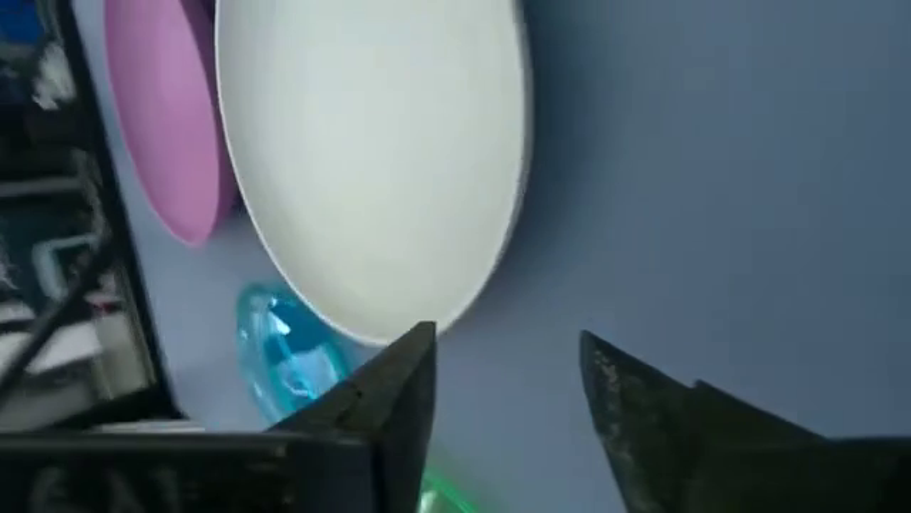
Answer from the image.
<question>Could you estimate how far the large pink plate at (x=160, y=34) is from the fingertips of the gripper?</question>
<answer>Around 0.360 metres</answer>
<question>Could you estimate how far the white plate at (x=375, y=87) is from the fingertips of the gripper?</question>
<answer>Around 0.139 metres</answer>
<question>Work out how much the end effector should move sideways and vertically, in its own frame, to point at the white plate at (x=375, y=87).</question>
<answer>Left by 0.047 metres, up by 0.056 metres</answer>
